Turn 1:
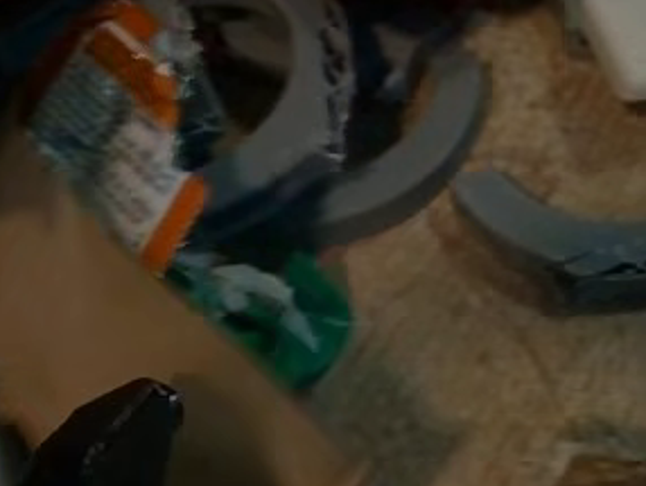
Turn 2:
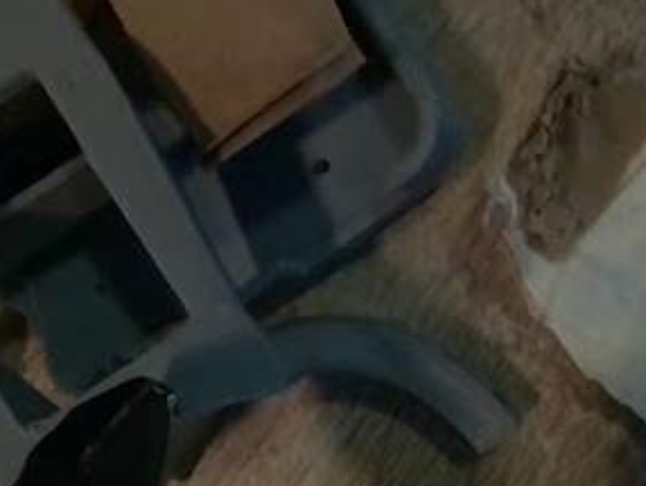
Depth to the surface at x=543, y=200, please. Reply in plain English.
It's roughly 15.2cm from the lens.

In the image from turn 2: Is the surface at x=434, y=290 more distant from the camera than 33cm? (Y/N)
N

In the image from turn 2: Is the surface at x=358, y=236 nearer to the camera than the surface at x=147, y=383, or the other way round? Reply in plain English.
the surface at x=147, y=383

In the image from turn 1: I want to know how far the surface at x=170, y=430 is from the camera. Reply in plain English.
That's 11.2cm.

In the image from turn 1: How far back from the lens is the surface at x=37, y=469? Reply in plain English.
8.8cm or so.

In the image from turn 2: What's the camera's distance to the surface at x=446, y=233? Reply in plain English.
Its depth is about 16.4cm.

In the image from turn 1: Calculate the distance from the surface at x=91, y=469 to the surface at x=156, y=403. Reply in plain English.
It's about 1.9cm.

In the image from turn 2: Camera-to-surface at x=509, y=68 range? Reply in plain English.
About 16.9cm from the camera.

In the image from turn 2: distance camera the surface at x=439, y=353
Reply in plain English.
It's roughly 15.4cm from the lens.

